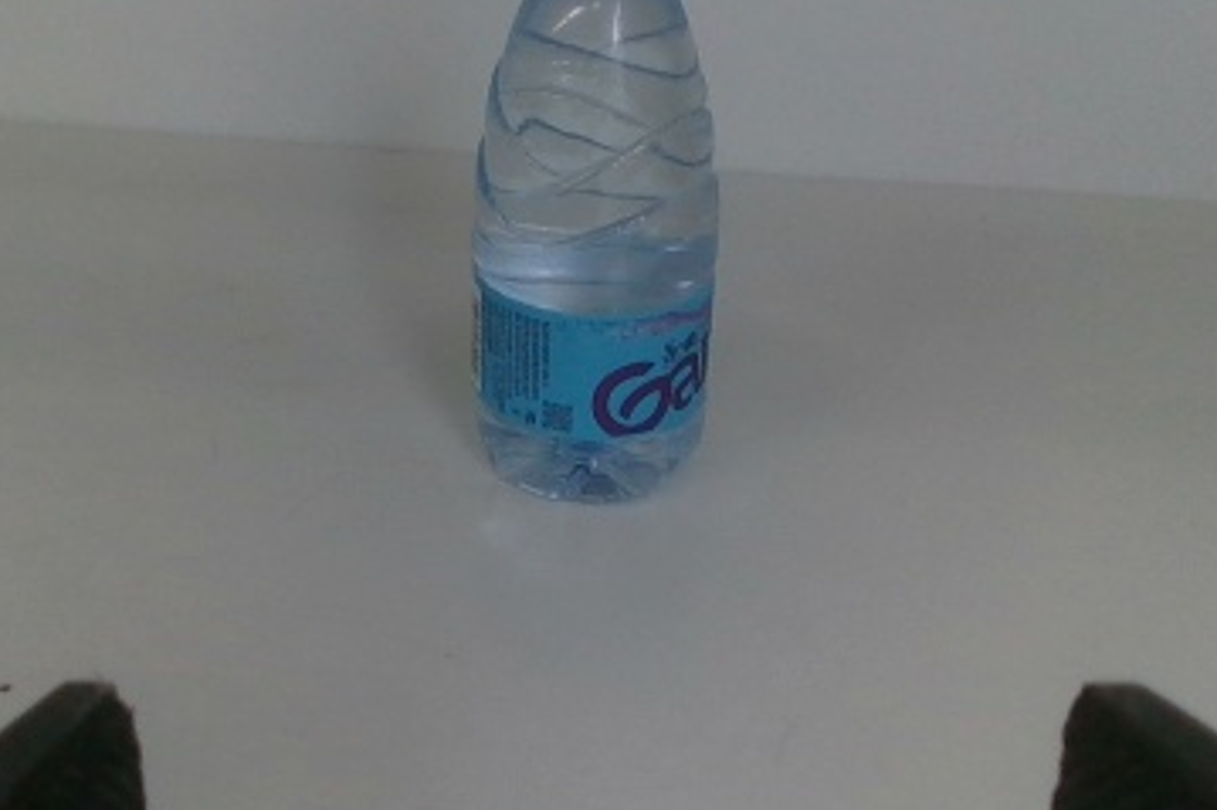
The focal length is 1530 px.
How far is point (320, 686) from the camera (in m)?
0.362
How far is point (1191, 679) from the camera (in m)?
0.370
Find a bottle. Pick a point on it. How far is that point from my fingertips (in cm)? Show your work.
Where the fingertips would meet: at (611, 782), depth ≈ 11.9 cm
Bottle: at (598, 221), depth ≈ 38.1 cm
Ahead = object depth - fingertip depth = 38.1 - 11.9 = 26.2 cm
Right of the fingertips ≈ 1.1 cm
Down from the fingertips ≈ -6.9 cm
Total distance = sqrt(ahead^2 + right^2 + down^2) = sqrt(26.2^2 + 1.1^2 + (-6.9)^2) = 27.1 cm
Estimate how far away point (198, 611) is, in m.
0.384
